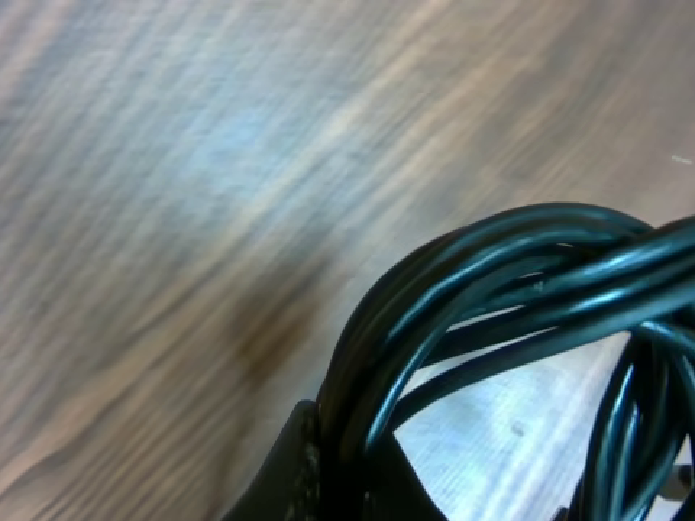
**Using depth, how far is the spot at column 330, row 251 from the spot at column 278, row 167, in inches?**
Just about 1.6 inches.

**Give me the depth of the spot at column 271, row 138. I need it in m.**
Maybe 0.191 metres.

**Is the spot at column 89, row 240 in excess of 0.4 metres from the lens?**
no

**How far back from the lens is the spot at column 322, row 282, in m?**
Approximately 0.198 metres.

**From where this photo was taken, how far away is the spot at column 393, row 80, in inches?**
It's roughly 7.8 inches from the lens.

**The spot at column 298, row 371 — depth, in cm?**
Close to 19.8 centimetres.

